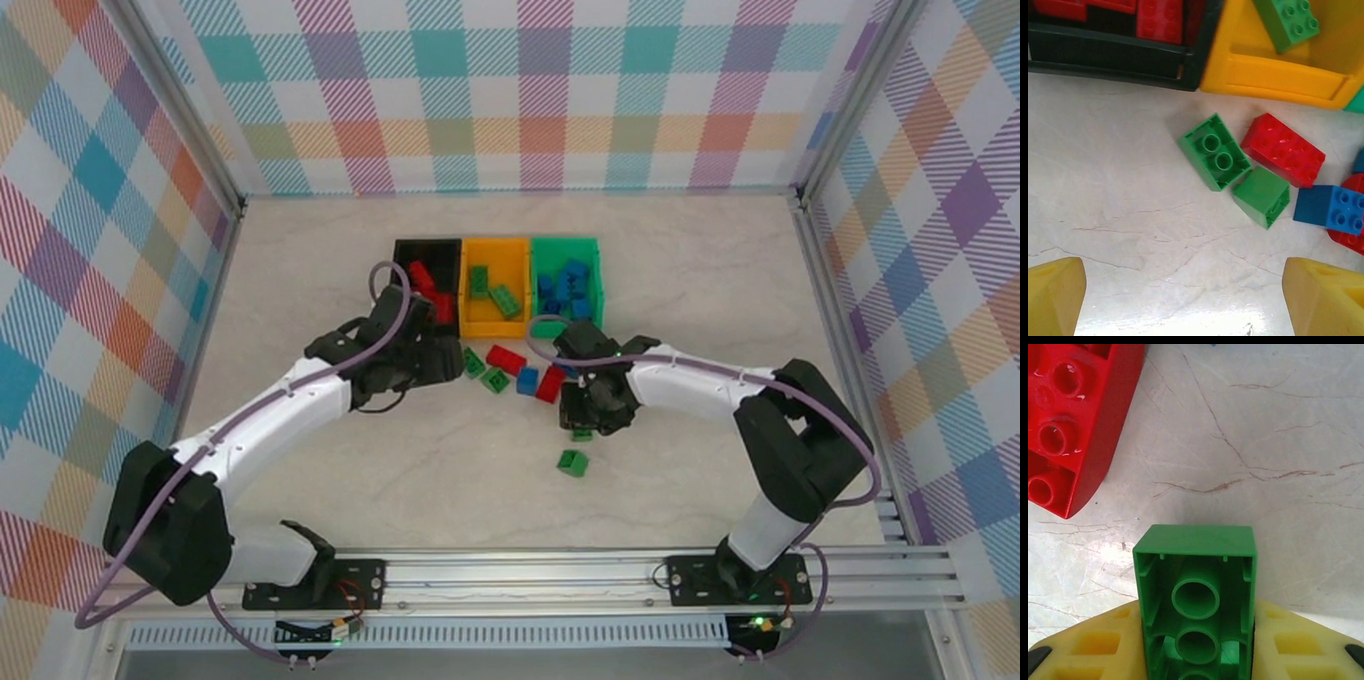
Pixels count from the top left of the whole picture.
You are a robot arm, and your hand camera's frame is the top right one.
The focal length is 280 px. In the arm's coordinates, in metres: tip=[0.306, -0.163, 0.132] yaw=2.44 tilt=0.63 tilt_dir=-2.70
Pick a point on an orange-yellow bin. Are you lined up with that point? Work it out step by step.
Orange-yellow bin: at (1298, 74)
Spot straight below the gripper: (1138, 233)
Error right in the picture ≈ 0.102 m
Error up in the picture ≈ 0.111 m
Picture right, in the arm's axes = (cos(yaw), sin(yaw)) = (cos(2.44), sin(2.44)) = (-0.764, 0.645)
Picture up, in the arm's axes = (-sin(yaw), cos(yaw)) = (-0.645, -0.764)
Move = error right × picture right + error up × picture up = 0.102 × (-0.764, 0.645) + 0.111 × (-0.645, -0.764) = (-0.150, -0.019) m
New position = tip + move = (0.306, -0.163) + (-0.150, -0.019) = (0.156, -0.182) m
Length of the move = √((-0.150)² + (-0.019)²) = 0.151 m
Lined up (within 0.02 m)? 0.151 ≥ 0.02, so no
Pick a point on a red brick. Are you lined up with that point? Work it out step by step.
Red brick: at (1282, 149)
Spot straight below the gripper: (1138, 233)
Error right in the picture ≈ 0.106 m
Error up in the picture ≈ 0.062 m
Picture right, in the arm's axes = (cos(yaw), sin(yaw)) = (cos(2.44), sin(2.44)) = (-0.764, 0.645)
Picture up, in the arm's axes = (-sin(yaw), cos(yaw)) = (-0.645, -0.764)
Move = error right × picture right + error up × picture up = 0.106 × (-0.764, 0.645) + 0.062 × (-0.645, -0.764) = (-0.121, 0.021) m
New position = tip + move = (0.306, -0.163) + (-0.121, 0.021) = (0.185, -0.142) m
Length of the move = √((-0.121)² + 0.021²) = 0.123 m
Lined up (within 0.02 m)? 0.123 ≥ 0.02, so no
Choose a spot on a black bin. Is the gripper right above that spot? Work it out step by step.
Black bin: at (1102, 52)
Spot straight below the gripper: (1138, 233)
Error right in the picture ≈ -0.029 m
Error up in the picture ≈ 0.112 m
Picture right, in the arm's axes = (cos(yaw), sin(yaw)) = (cos(2.44), sin(2.44)) = (-0.764, 0.645)
Picture up, in the arm's axes = (-sin(yaw), cos(yaw)) = (-0.645, -0.764)
Move = error right × picture right + error up × picture up = -0.029 × (-0.764, 0.645) + 0.112 × (-0.645, -0.764) = (-0.050, -0.104) m
New position = tip + move = (0.306, -0.163) + (-0.050, -0.104) = (0.256, -0.267) m
Length of the move = √((-0.050)² + (-0.104)²) = 0.115 m
Lined up (within 0.02 m)? 0.115 ≥ 0.02, so no
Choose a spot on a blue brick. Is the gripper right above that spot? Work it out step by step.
Blue brick: at (1332, 208)
Spot straight below the gripper: (1138, 233)
Error right in the picture ≈ 0.135 m
Error up in the picture ≈ 0.017 m
Picture right, in the arm's axes = (cos(yaw), sin(yaw)) = (cos(2.44), sin(2.44)) = (-0.764, 0.645)
Picture up, in the arm's axes = (-sin(yaw), cos(yaw)) = (-0.645, -0.764)
Move = error right × picture right + error up × picture up = 0.135 × (-0.764, 0.645) + 0.017 × (-0.645, -0.764) = (-0.114, 0.074) m
New position = tip + move = (0.306, -0.163) + (-0.114, 0.074) = (0.192, -0.089) m
Length of the move = √((-0.114)² + 0.074²) = 0.136 m
Lined up (within 0.02 m)? 0.136 ≥ 0.02, so no
